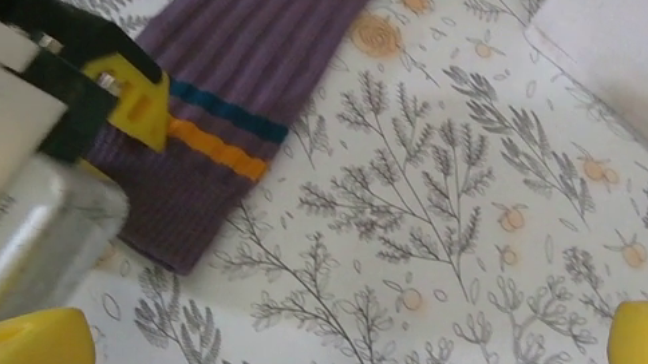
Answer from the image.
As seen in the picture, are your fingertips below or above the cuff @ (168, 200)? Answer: below
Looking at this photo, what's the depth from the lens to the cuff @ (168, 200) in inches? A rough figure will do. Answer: ~8 in
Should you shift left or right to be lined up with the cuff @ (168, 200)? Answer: left
